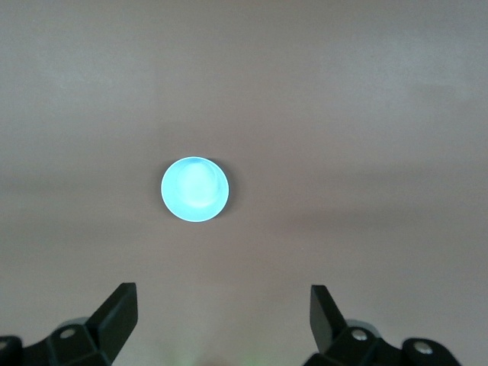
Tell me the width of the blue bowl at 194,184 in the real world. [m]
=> About 0.122 m
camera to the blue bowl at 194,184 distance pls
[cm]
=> About 56.4 cm
